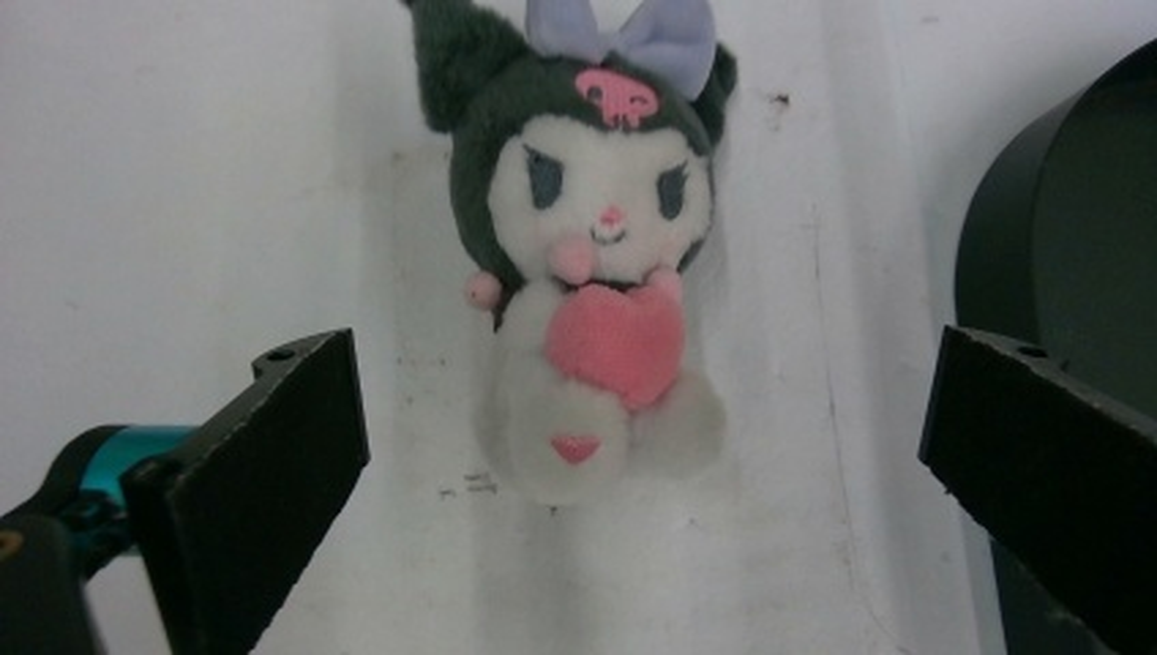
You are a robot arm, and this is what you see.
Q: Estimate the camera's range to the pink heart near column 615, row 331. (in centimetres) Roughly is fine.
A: 11 centimeters
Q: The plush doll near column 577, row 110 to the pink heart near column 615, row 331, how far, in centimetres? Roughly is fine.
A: 5 centimeters
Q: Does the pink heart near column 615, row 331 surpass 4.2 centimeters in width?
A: No
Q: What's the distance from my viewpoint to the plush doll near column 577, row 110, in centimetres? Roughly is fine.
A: 12 centimeters
